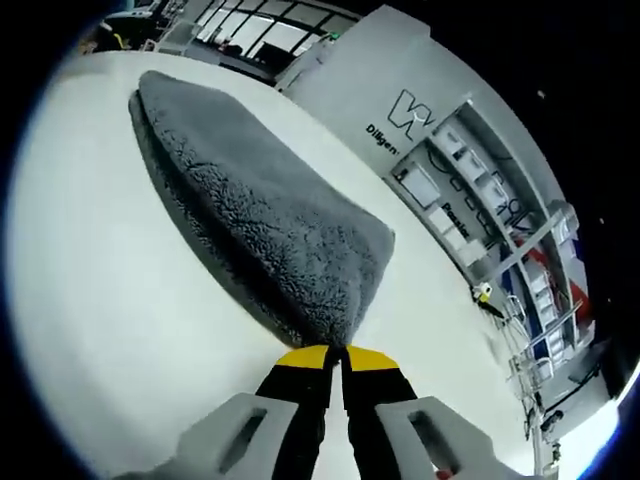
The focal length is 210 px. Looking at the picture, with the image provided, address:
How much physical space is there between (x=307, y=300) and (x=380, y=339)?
0.094 m

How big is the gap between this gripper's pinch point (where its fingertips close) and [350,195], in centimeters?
28.7

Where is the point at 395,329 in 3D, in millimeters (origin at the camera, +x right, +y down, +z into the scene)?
(65, 81, 195)

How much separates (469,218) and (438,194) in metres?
0.678

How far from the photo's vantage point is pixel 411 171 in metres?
1.891

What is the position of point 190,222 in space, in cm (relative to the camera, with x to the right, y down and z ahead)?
(-8.5, -1.6, 10.7)

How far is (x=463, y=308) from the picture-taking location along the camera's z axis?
47.5 centimetres

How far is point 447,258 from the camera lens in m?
0.766

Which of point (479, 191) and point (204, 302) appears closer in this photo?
point (204, 302)

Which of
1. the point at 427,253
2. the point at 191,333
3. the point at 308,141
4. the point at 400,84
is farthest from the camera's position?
the point at 400,84

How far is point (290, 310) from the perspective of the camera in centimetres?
11.3

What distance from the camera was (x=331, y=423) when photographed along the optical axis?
8.9 centimetres

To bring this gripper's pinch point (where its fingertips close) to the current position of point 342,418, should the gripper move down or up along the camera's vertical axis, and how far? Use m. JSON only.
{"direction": "down", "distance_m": 0.045}

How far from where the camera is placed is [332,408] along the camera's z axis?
0.097m

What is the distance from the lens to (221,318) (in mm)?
94

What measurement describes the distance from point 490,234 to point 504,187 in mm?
637

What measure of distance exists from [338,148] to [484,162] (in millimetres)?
2302

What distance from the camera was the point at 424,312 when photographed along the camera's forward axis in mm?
271

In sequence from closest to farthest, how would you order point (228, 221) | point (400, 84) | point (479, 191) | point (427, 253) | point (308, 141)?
point (228, 221), point (308, 141), point (427, 253), point (479, 191), point (400, 84)

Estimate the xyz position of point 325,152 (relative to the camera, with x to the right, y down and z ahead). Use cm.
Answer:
(-1.3, -23.2, 47.5)

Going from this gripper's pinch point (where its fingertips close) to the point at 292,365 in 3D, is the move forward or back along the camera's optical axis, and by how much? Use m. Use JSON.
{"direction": "back", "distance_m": 0.047}

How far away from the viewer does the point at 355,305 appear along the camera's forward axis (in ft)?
0.415

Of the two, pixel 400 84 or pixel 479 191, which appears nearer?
pixel 479 191

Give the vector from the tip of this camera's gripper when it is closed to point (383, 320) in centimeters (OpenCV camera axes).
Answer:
(3.9, 1.4, 6.4)

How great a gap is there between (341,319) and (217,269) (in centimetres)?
7.7

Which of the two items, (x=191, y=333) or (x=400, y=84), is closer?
(x=191, y=333)

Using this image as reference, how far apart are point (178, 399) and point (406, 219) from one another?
0.662m
